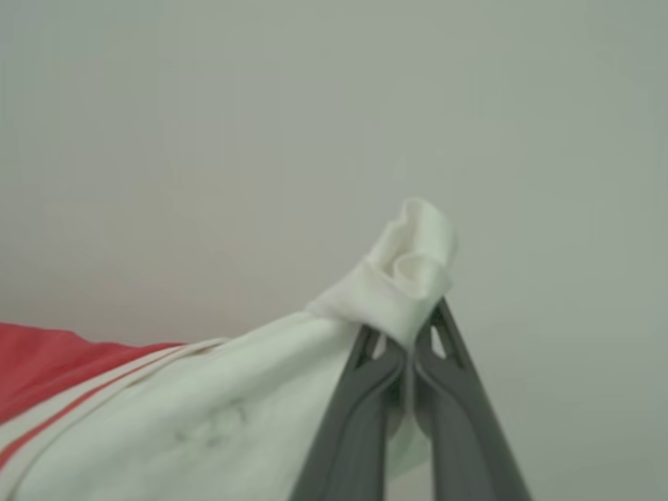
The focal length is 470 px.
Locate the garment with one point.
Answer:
(113, 467)

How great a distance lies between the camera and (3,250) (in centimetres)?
37.4

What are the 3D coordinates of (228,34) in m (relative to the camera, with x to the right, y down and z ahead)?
(-0.065, -0.136, 0.308)

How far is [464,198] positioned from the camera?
0.294 meters

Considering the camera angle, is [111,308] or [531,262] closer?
[531,262]

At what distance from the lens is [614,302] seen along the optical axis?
11.06 inches

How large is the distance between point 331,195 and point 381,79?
0.079 metres

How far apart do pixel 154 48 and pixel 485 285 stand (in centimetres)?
26.6

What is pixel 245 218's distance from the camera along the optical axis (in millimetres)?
328

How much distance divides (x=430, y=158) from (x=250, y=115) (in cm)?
12.0

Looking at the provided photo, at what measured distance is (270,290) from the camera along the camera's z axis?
333mm

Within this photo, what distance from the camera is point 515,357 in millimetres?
302

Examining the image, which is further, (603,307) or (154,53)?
(154,53)

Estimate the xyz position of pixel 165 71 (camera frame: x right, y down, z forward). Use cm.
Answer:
(-10.7, -11.6, 32.1)

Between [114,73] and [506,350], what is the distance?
32.2cm

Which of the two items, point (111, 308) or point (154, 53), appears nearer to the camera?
point (154, 53)

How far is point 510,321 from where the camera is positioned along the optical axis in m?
0.299

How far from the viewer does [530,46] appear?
0.885ft
